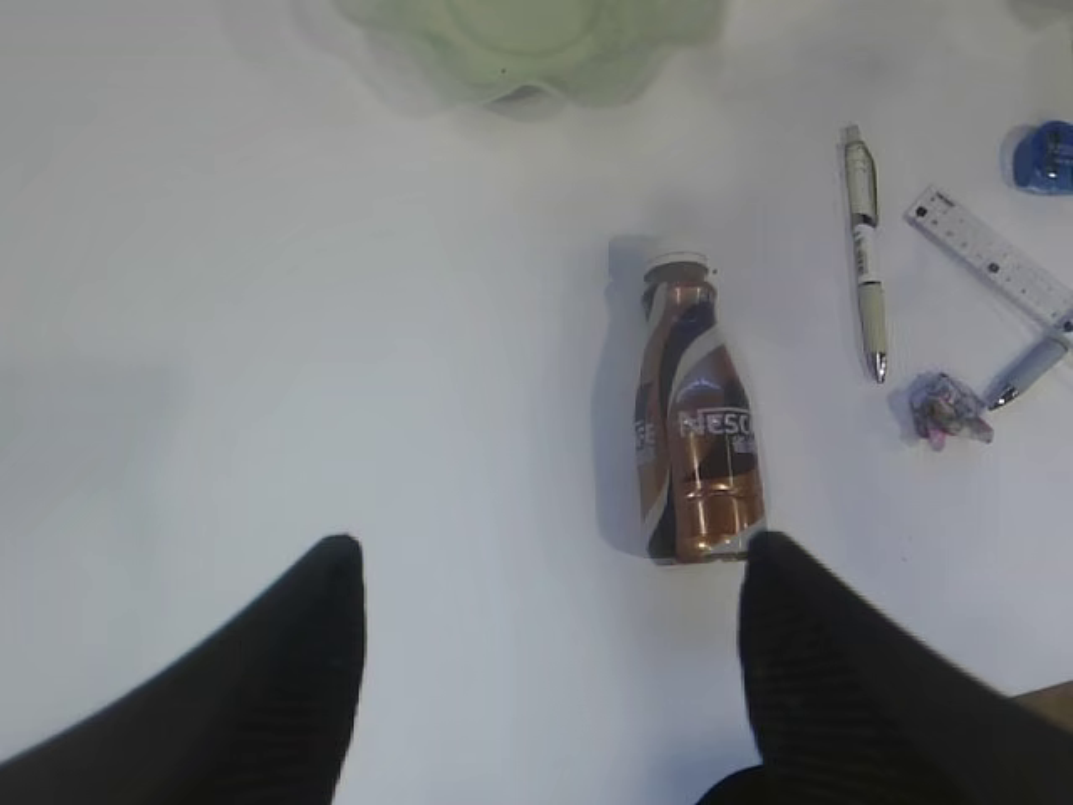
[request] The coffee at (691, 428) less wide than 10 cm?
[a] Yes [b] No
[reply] [a]
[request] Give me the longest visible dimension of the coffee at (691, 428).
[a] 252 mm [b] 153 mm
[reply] [b]
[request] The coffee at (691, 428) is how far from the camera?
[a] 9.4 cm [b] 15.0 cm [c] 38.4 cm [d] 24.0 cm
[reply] [c]
